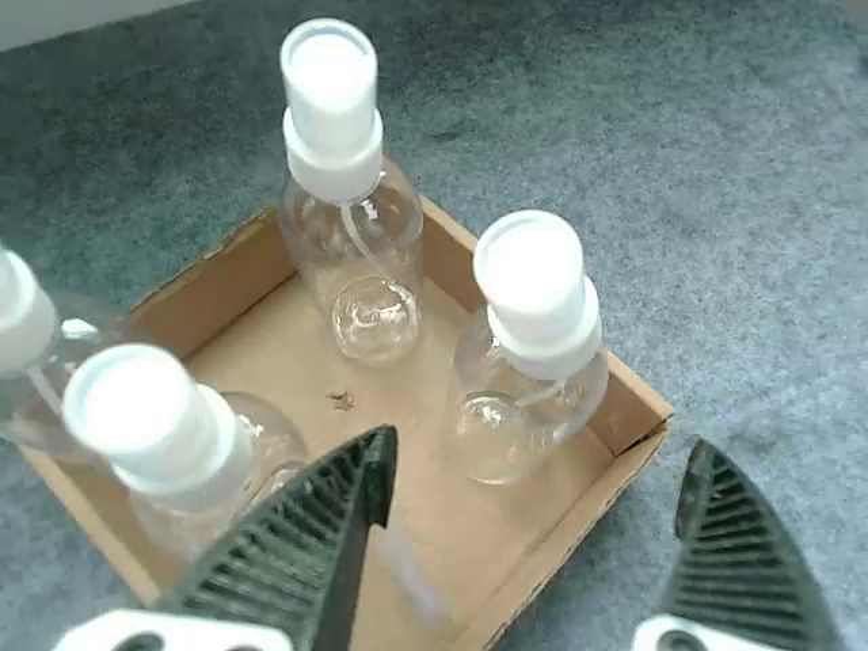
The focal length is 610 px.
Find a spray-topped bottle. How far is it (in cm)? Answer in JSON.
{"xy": [52, 331], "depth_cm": 13.5}
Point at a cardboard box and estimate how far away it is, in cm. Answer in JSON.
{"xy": [236, 315], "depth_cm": 25.1}
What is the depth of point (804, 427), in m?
0.250
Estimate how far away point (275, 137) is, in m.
0.296
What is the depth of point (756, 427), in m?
0.249
